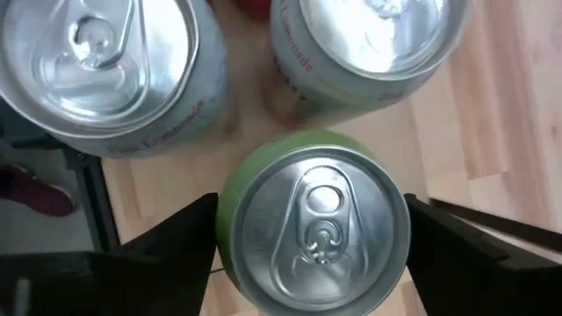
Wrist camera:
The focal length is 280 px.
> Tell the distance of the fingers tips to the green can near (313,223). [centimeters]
3.0 cm.
